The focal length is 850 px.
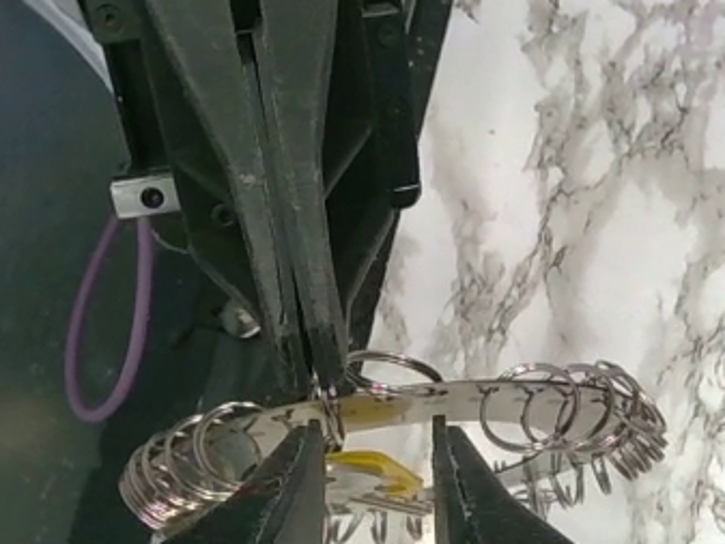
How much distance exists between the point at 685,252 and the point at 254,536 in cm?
41.2

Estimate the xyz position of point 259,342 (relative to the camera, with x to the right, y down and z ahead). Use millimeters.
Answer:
(-62, 44, 517)

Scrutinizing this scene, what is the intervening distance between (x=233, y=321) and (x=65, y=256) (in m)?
0.14

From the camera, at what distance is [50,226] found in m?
0.60

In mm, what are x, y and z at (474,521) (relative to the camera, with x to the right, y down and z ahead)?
(13, 29, 97)

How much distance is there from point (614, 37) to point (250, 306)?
418 mm

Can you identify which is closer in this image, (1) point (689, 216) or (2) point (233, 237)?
(2) point (233, 237)

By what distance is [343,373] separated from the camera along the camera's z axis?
157mm

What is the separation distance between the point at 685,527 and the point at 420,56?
33.8 cm

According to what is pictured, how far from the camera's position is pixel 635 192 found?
481 millimetres

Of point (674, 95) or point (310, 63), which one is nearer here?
point (310, 63)

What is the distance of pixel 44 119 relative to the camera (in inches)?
25.53

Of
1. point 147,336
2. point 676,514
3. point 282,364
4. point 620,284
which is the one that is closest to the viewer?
point 282,364

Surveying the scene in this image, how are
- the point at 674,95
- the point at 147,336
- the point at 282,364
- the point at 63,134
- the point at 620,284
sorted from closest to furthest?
1. the point at 282,364
2. the point at 620,284
3. the point at 674,95
4. the point at 147,336
5. the point at 63,134

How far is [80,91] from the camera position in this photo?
0.65 meters

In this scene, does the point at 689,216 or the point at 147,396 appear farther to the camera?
the point at 147,396

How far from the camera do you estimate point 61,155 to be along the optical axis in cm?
62.8

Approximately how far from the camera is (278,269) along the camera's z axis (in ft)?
0.52

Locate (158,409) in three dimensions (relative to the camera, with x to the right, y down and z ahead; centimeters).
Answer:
(-12.4, 8.5, 51.9)

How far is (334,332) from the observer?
0.16m

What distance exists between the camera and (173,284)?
55.2 centimetres

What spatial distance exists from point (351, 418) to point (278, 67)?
2.77 inches

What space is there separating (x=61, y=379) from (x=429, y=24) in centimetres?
33.6
